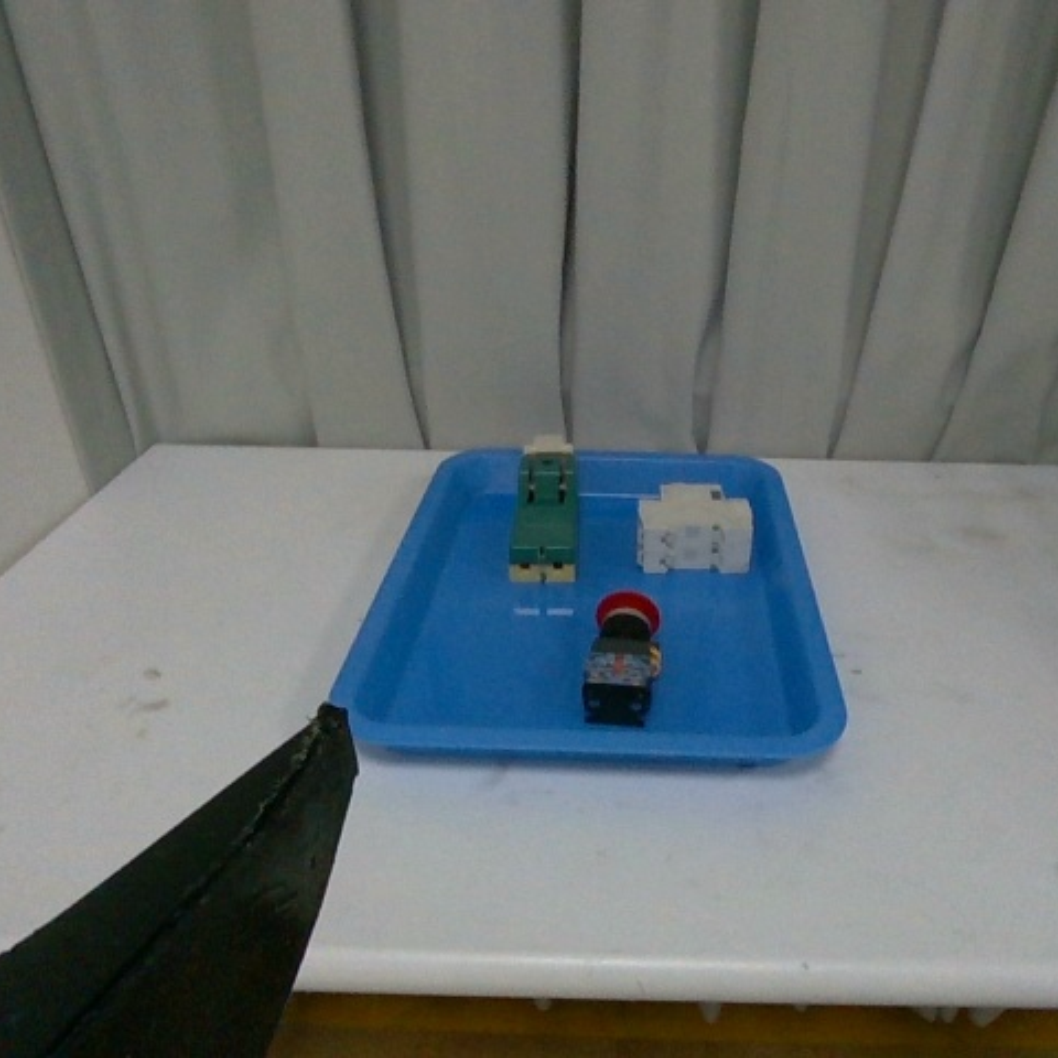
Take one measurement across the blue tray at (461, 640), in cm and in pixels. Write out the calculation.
Actual size ≈ 26.4 cm
Opposite edges: (378, 595), (821, 617)
Apparent size = √((821 - 378)² + (617 - 595)²) = 444 px
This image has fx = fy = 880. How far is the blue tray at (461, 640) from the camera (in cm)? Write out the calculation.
Distance from the camera = focal length · actual size / apparent size = 880 · 26.4 / 444 = 52.3 cm
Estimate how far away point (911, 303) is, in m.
0.678
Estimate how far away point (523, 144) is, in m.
0.611
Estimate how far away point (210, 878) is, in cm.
7.2
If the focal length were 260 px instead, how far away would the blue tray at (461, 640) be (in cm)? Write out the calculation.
Distance from the camera = focal length · actual size / apparent size = 260 · 26.4 / 444 = 15.5 cm
